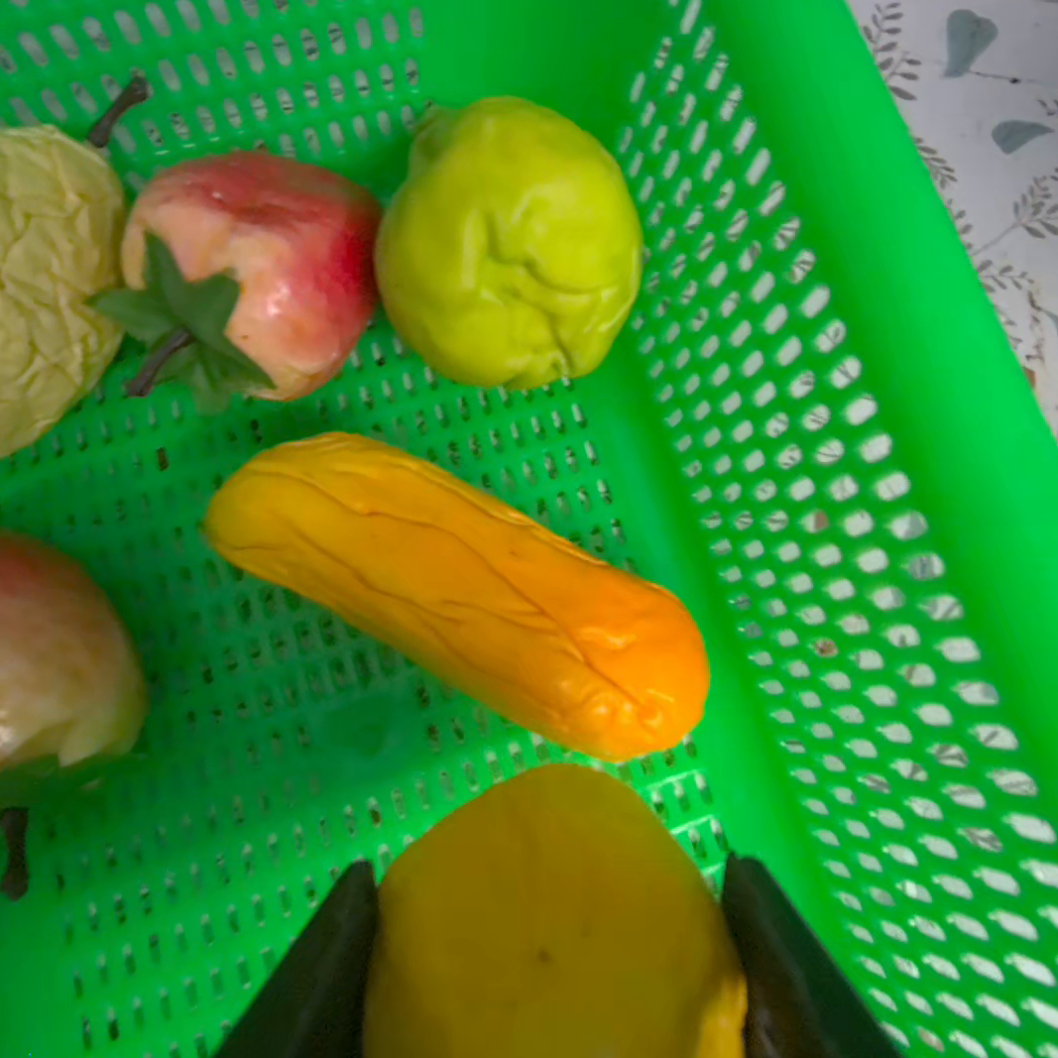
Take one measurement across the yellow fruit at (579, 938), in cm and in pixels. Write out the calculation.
Physical size ≈ 4.4 cm
Endpoints: (377, 938), (731, 938)
Size in the image = 731 - 377 = 354 px
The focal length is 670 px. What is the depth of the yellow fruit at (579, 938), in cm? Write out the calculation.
Distance from the camera = focal length * physical size / size in the image = 670 * 4.4 / 354 = 8.3 cm
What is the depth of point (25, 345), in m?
0.15
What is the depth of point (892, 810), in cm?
14.8
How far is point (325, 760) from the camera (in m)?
0.18
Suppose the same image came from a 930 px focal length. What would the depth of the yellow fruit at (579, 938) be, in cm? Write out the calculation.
Distance from the camera = focal length * physical size / size in the image = 930 * 4.4 / 354 = 11.6 cm
